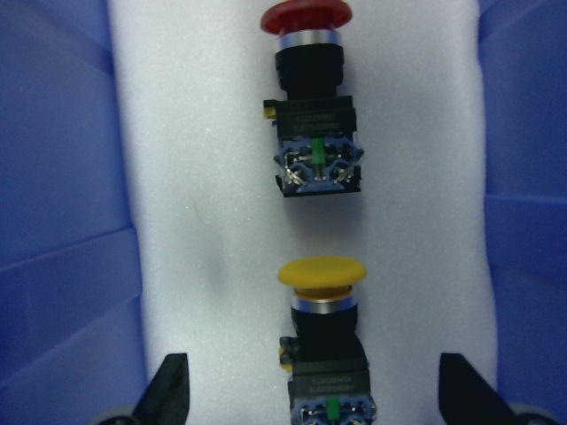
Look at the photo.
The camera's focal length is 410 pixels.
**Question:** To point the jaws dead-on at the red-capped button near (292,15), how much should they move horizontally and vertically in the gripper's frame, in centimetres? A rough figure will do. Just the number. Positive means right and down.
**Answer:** (-1, -13)

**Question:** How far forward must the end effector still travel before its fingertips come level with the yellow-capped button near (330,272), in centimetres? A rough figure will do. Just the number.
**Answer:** 2

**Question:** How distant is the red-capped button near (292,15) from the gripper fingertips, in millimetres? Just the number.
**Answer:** 136

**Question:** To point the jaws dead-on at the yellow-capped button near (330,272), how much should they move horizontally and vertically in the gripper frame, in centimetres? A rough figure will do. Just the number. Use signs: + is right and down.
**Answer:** (1, -3)

